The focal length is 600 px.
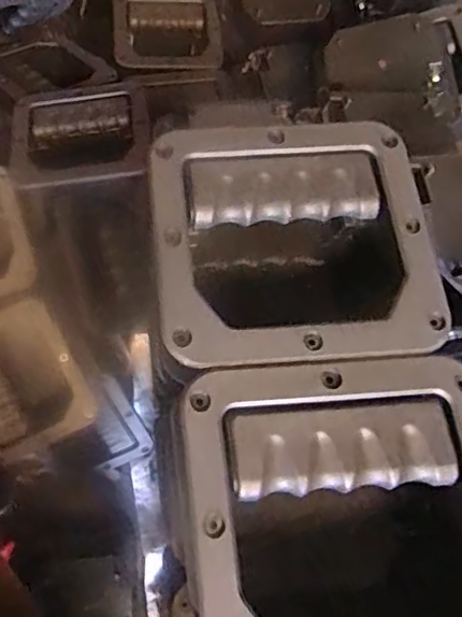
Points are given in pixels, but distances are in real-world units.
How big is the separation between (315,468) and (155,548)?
1.763 ft

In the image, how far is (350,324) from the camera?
32.6 cm

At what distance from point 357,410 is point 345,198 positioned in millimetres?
112

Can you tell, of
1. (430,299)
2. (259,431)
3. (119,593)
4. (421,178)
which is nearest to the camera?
(259,431)

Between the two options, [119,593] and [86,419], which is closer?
[86,419]

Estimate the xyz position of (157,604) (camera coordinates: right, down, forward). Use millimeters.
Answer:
(-91, 328, 746)

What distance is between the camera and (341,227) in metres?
0.383

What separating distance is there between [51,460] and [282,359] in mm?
509

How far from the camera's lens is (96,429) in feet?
2.402

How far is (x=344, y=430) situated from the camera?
0.308 m

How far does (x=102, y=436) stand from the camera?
0.742 m

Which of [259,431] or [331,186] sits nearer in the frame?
[259,431]

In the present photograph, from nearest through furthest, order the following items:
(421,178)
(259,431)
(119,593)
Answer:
(259,431)
(421,178)
(119,593)

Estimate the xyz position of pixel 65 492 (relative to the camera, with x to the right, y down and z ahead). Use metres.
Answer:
(-0.212, 0.226, 0.779)

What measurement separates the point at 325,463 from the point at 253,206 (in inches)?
5.19

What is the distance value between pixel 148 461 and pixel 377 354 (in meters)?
0.553

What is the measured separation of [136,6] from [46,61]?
154 mm

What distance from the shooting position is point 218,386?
0.995 ft

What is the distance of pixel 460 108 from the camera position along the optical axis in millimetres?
674

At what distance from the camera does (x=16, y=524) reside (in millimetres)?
764

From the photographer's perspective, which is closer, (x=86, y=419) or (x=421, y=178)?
(x=421, y=178)

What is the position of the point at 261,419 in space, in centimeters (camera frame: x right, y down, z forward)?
(1.2, 5.0, 30.3)

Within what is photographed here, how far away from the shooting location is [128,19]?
777mm
